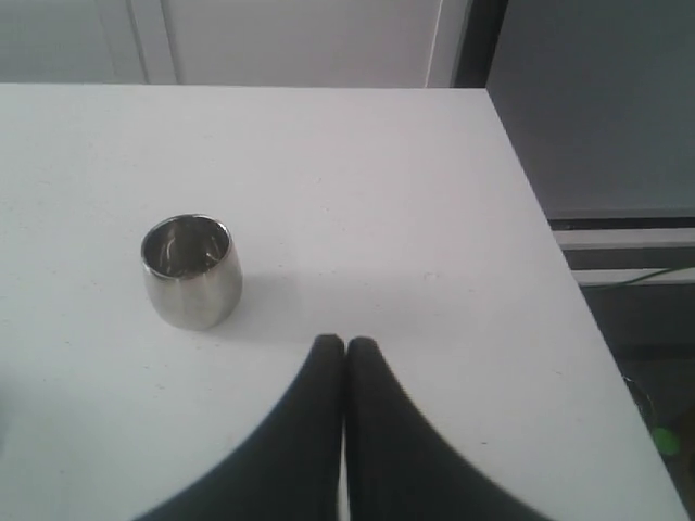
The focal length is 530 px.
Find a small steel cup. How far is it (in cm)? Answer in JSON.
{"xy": [189, 252], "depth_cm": 44.9}
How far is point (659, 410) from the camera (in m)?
1.295
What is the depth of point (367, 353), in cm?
11.1
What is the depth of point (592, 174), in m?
1.270
